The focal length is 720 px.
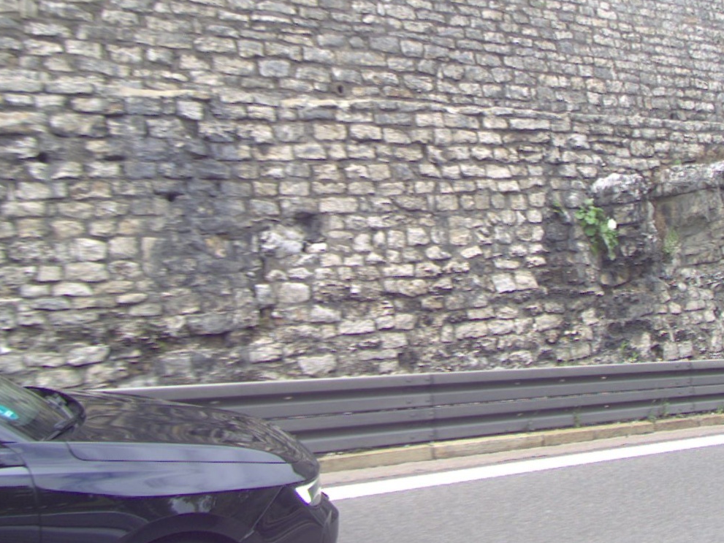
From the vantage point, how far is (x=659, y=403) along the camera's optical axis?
28.5 feet

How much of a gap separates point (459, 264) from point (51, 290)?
14.1ft

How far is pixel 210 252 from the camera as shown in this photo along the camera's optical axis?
664 cm

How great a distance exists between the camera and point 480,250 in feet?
27.5

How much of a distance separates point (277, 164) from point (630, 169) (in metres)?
5.24

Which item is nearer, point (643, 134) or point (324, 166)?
point (324, 166)

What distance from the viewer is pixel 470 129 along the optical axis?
8.71 m

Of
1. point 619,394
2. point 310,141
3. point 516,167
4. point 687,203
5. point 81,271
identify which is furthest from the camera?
point 687,203

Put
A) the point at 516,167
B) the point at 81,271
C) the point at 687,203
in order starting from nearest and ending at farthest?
1. the point at 81,271
2. the point at 516,167
3. the point at 687,203

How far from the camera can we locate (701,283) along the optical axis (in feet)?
34.5

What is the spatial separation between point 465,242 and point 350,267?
1641 mm

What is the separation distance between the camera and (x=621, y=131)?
33.1 feet

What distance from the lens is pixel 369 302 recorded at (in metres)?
7.51

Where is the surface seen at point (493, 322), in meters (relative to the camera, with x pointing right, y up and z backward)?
(1.50, -0.56, -8.22)

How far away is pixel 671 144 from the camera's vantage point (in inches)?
423

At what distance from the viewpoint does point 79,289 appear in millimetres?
6024

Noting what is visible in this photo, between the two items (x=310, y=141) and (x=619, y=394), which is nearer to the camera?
(x=310, y=141)

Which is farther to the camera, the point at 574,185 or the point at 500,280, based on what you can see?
the point at 574,185

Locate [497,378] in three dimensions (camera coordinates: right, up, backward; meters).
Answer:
(1.43, -1.09, -7.54)

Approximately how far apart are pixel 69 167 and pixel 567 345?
19.3 feet

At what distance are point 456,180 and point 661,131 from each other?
423 centimetres

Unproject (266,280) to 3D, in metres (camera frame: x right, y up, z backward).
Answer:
(-0.92, -0.08, -6.89)

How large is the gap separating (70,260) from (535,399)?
4.78 metres
